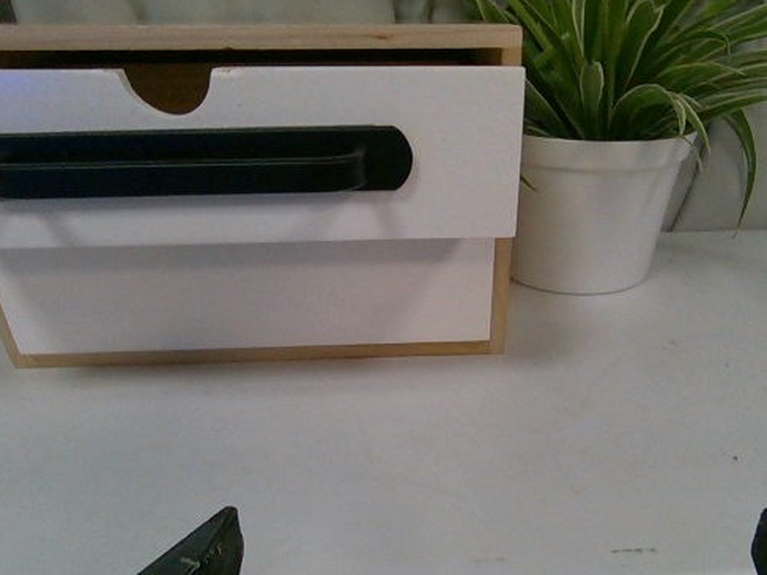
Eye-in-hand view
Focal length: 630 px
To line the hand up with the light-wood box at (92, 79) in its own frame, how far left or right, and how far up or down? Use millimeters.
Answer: 166 to the left, 47 up
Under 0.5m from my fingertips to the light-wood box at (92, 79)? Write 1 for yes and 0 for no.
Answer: 1
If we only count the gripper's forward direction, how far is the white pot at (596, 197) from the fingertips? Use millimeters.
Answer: 424
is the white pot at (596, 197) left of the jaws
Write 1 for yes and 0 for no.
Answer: 0
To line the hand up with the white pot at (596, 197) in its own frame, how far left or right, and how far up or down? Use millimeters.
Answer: 118 to the right, 51 down
